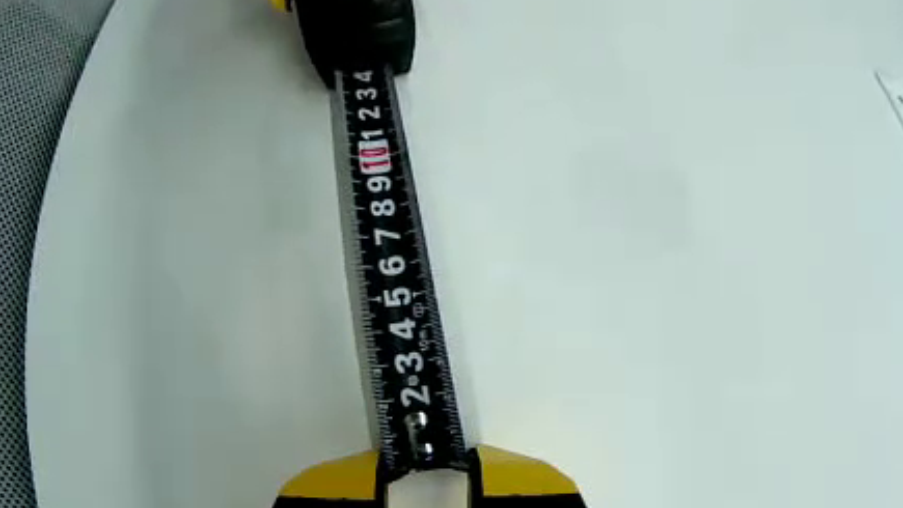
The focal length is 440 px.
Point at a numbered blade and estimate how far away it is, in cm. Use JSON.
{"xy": [405, 355], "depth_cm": 12.0}
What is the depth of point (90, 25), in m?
0.213
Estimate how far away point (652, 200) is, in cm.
15.7
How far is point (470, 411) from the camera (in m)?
0.133
